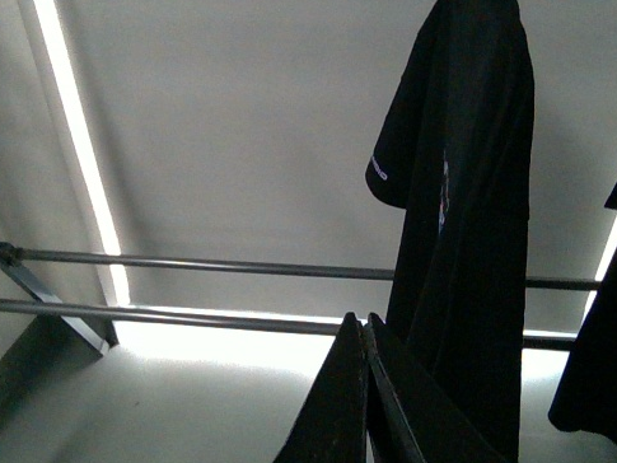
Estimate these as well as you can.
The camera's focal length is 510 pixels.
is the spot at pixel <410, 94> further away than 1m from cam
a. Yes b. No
b.
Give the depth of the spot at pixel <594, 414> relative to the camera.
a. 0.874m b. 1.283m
a.
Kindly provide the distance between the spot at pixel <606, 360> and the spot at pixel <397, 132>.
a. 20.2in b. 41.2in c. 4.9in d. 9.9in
a.
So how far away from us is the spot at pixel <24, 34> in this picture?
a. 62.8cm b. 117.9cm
b.
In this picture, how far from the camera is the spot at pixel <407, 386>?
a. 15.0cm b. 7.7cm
b.
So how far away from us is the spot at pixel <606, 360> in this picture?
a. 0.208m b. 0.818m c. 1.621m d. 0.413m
b.
